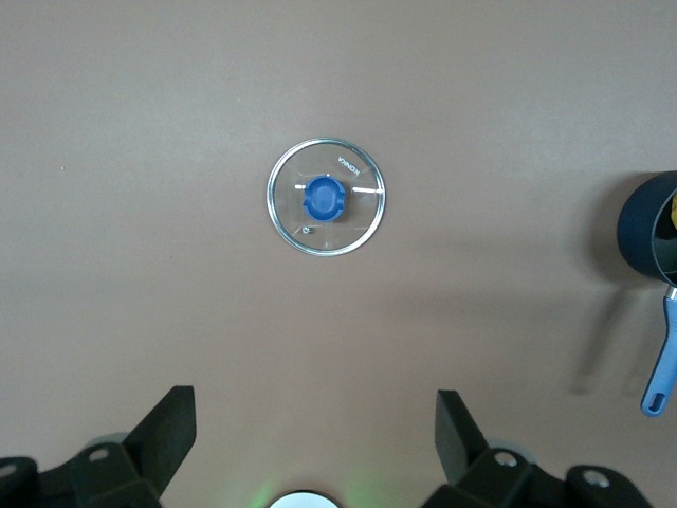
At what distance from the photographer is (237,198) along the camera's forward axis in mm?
608

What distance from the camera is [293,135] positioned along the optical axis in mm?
591

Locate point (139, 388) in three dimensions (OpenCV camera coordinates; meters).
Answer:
(-0.331, 0.213, 0.664)

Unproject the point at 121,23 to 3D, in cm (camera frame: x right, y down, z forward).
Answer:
(-31.1, -33.0, 57.2)

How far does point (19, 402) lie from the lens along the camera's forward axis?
2.211ft

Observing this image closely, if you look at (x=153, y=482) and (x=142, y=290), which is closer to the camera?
(x=153, y=482)

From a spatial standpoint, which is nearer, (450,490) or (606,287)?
(450,490)

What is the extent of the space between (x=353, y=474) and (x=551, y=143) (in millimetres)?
603

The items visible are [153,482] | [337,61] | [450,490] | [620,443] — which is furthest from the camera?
[620,443]

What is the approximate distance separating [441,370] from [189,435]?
552 millimetres

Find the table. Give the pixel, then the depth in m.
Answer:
[314, 423], 0.666 m

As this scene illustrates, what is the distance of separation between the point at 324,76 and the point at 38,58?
0.41 m

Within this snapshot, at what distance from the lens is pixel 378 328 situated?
0.64 metres

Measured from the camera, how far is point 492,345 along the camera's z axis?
635 millimetres

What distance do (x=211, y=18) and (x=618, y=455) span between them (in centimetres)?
91.5

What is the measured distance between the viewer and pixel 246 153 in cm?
59.7

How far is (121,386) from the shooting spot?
2.181ft

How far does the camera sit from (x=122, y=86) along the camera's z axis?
23.05 inches
